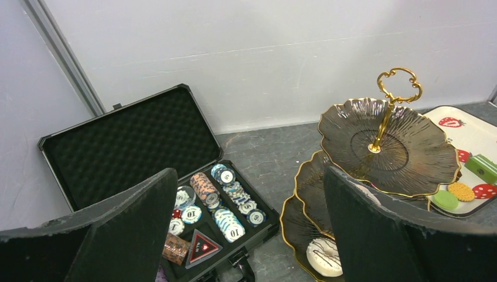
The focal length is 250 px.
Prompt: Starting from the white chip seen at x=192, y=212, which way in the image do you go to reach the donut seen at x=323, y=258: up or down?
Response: down

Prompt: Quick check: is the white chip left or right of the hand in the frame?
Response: left

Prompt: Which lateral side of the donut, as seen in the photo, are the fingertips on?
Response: left

